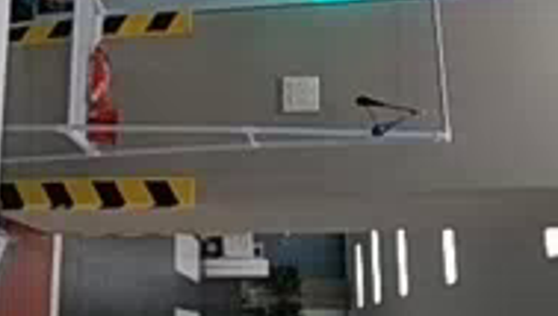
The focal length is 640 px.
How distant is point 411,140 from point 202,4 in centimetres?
87.8

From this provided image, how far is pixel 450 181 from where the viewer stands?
2.162 m

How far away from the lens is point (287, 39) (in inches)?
91.04

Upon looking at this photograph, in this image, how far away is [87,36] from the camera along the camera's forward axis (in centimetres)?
202.6

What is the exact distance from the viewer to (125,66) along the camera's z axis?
90.20 inches

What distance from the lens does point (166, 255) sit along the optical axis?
6210mm

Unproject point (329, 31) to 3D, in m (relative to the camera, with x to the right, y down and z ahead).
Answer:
(0.159, -0.438, 2.320)

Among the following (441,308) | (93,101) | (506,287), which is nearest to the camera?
(93,101)

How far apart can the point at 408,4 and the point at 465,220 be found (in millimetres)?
869

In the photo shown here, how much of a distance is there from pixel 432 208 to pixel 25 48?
1.611 m

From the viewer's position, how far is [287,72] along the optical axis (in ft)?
7.463

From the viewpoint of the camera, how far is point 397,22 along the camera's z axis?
2.323m

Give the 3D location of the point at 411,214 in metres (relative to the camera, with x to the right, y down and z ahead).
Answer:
(0.482, 0.215, 2.556)

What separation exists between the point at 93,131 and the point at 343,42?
3.000 ft

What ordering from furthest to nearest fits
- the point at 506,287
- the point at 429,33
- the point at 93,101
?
the point at 506,287, the point at 429,33, the point at 93,101

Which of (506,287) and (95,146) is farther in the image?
(506,287)

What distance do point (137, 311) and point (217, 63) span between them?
122.39 inches

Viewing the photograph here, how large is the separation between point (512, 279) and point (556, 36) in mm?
3058

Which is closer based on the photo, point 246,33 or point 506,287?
point 246,33

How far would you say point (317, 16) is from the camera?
2339 millimetres

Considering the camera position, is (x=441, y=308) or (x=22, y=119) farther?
(x=441, y=308)

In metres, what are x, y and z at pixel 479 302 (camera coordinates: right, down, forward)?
(1.626, 1.215, 5.703)

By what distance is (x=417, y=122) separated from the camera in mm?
2212
